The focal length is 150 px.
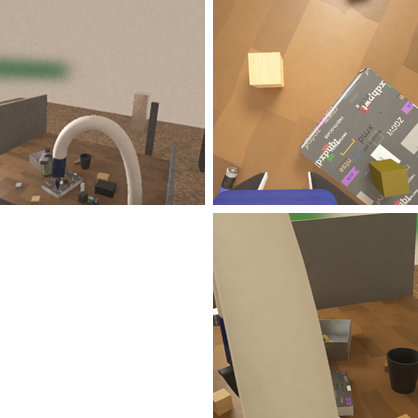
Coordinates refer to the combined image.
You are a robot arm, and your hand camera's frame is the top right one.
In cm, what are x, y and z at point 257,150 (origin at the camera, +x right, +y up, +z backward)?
(-7.8, -6.4, -18.9)

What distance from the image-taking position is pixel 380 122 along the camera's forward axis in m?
0.182

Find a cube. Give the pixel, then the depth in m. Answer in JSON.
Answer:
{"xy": [389, 177], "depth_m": 0.156}

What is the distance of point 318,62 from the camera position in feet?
0.650

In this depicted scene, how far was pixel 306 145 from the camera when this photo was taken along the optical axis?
0.172m

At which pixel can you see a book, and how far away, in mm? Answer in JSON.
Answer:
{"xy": [397, 138], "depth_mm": 184}

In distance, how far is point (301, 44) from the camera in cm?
19.5

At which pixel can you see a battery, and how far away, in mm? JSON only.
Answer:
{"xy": [229, 179], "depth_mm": 171}

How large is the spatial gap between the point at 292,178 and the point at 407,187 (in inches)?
5.10

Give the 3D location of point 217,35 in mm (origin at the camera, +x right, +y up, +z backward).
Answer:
(-126, 86, -183)

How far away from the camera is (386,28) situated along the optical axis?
0.682 feet

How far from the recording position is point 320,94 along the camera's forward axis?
198 mm

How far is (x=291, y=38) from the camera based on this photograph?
194mm

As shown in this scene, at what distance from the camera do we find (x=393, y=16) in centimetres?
20.9
